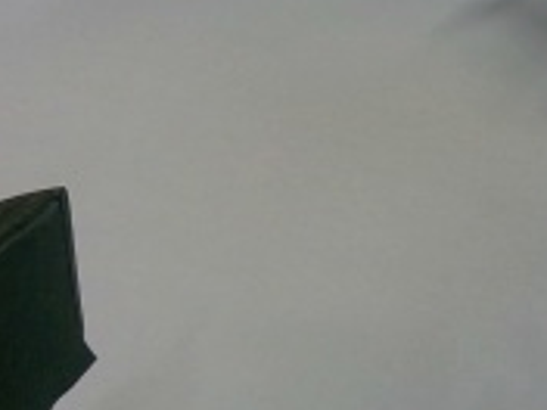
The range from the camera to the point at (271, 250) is 23.0 centimeters.
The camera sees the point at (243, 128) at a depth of 28.8 centimeters.
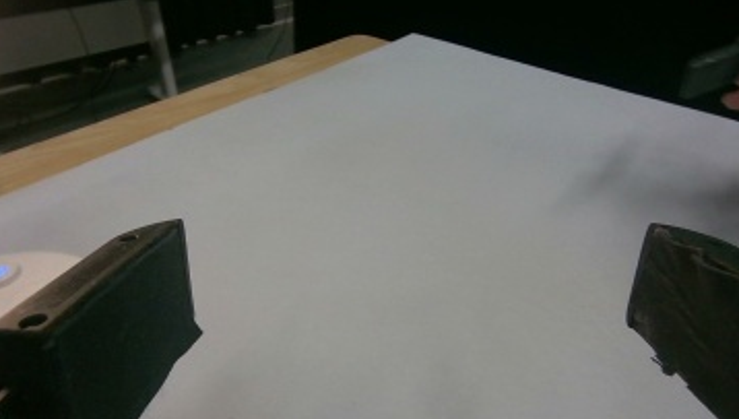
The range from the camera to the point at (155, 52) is 147.3 centimeters.
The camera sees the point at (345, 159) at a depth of 36.9 centimeters.
